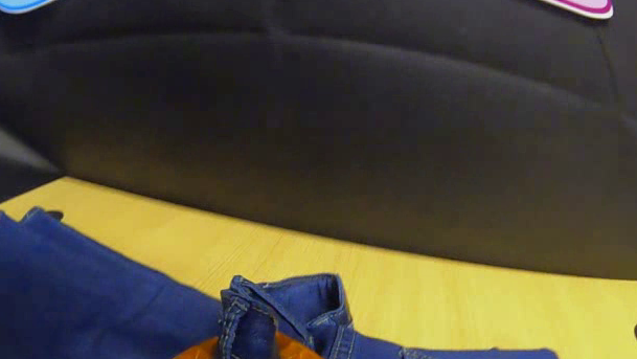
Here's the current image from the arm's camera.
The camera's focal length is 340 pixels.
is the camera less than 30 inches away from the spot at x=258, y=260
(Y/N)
Y.

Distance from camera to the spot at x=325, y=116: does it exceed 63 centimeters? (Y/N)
N.

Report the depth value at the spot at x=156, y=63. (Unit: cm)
30.2

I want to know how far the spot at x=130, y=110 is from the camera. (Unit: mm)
351

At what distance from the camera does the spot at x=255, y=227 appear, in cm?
41.7

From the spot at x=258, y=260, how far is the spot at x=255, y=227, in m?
0.069

